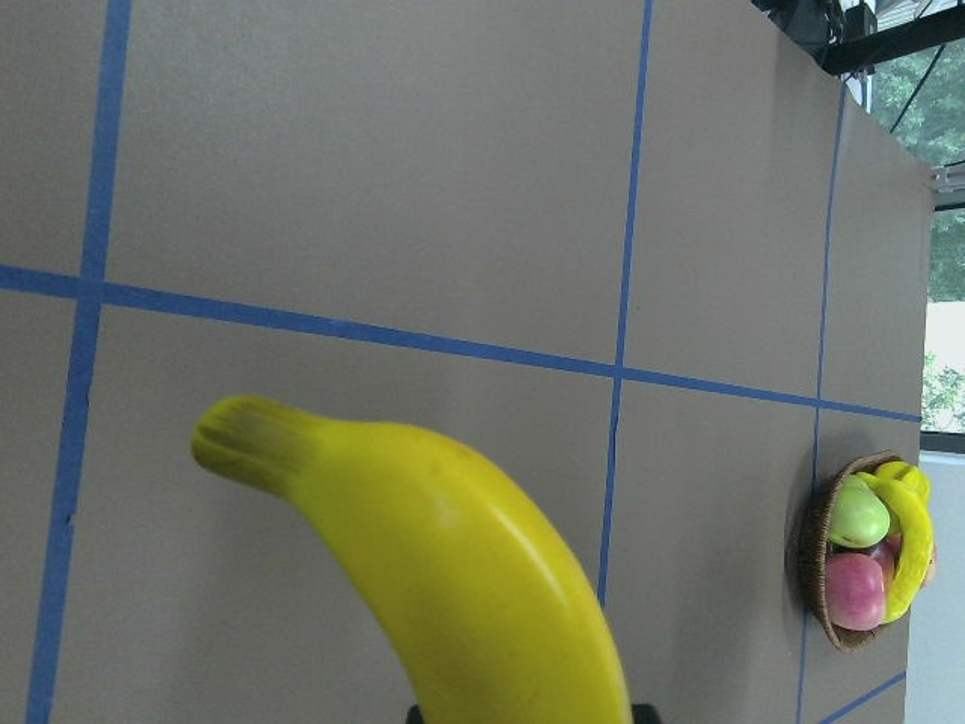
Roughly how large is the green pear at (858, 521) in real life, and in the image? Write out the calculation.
Real size ~ 6.8 cm
Edges: (850, 547), (870, 490)
Apparent size = sqrt((870 - 850)**2 + (547 - 490)**2) = 60 px
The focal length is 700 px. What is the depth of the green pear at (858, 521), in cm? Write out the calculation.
Depth = focal length * real size / apparent size = 700 * 6.8 / 60 = 79.3 cm
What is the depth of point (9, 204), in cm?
29.3
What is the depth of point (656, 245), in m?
0.611
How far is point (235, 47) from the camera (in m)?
0.357
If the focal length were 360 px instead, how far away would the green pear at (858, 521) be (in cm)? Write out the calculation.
Depth = focal length * real size / apparent size = 360 * 6.8 / 60 = 40.8 cm
